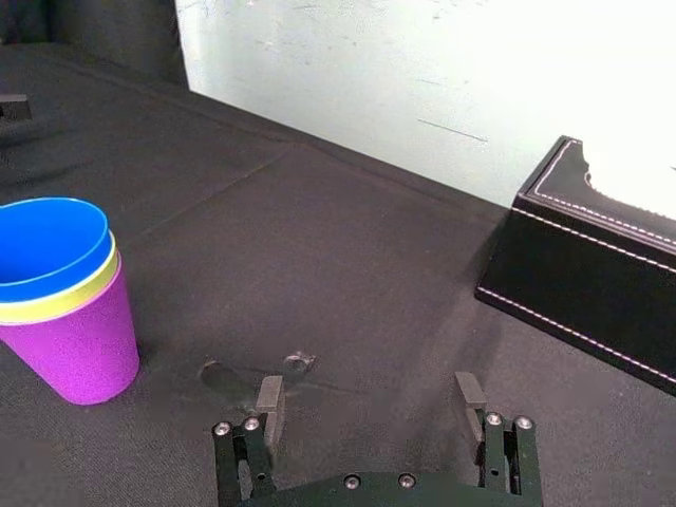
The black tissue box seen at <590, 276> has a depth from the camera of 26.3 cm.
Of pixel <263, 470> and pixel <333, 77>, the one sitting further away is pixel <333, 77>.
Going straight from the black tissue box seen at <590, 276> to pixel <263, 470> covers 23.1 cm.
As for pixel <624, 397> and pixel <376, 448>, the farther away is pixel <624, 397>.
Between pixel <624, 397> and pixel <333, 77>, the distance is 68.8 cm.
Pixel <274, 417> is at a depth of 15.7 cm.
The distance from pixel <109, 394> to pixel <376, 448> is 15.4 cm.
